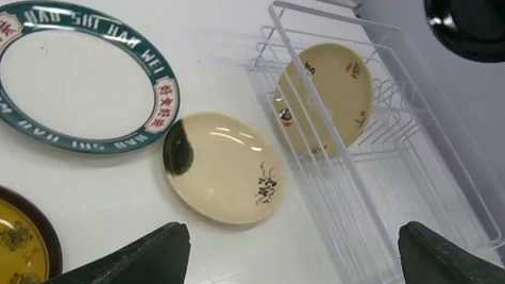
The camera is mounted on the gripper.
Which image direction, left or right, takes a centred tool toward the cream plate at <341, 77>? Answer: Right.
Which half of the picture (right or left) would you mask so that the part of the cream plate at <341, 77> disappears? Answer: Right.
